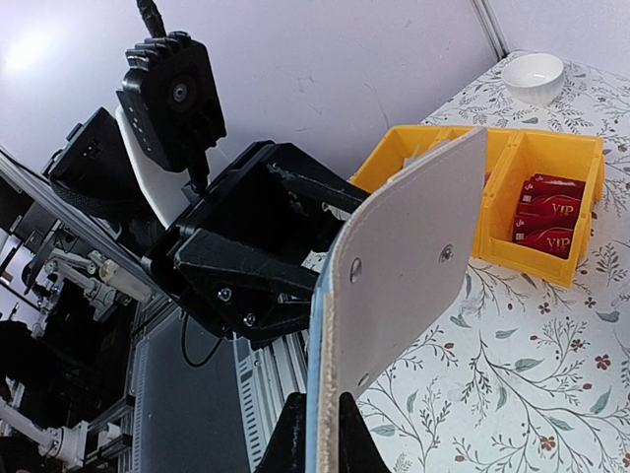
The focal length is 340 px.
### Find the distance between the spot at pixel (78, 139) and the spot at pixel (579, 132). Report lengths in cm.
They're about 60.3 cm apart.

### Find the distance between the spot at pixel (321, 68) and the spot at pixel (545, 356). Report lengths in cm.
They're about 61.9 cm apart.

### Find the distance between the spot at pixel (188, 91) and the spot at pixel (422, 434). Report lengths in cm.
They're about 37.2 cm apart.

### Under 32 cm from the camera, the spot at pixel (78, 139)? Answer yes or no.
yes

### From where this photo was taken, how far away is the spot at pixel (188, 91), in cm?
Depth: 11.8 cm.

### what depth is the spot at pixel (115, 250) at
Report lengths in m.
The depth is 0.691 m.

